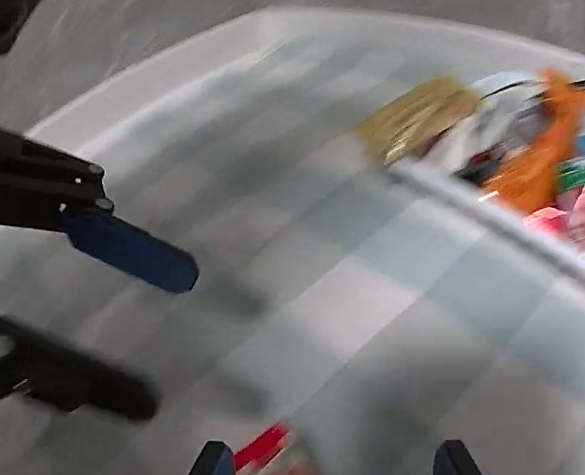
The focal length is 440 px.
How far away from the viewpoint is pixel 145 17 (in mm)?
522

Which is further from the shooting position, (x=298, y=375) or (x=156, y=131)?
(x=156, y=131)

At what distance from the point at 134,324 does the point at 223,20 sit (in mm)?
506

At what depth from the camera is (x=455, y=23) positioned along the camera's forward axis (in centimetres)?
39.4

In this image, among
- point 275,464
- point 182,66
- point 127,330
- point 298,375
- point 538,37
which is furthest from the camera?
point 182,66

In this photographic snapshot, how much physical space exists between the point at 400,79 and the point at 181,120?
0.236 meters

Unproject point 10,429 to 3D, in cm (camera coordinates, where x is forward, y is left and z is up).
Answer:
(21.5, 18.1, -10.7)

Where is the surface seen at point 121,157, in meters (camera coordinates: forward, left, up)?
(0.450, 0.184, 0.094)

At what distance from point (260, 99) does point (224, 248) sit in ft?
0.759

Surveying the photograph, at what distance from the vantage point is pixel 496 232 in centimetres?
24.1

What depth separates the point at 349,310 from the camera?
22.5 centimetres

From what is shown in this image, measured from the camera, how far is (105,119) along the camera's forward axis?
0.523m

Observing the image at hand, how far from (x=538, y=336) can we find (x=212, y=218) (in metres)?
0.227

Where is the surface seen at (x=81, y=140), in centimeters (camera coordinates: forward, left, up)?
(50.9, 26.6, 13.4)

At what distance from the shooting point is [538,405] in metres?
0.159

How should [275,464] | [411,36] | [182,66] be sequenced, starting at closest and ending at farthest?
[275,464] → [411,36] → [182,66]

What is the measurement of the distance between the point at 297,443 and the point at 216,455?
0.261 ft

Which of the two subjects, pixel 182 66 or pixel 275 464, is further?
pixel 182 66

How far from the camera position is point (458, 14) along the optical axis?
0.383 metres

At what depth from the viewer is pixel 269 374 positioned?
206 mm

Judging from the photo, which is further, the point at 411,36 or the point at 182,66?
the point at 182,66

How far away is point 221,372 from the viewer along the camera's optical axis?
21.4 centimetres

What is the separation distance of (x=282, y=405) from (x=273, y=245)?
11.2cm
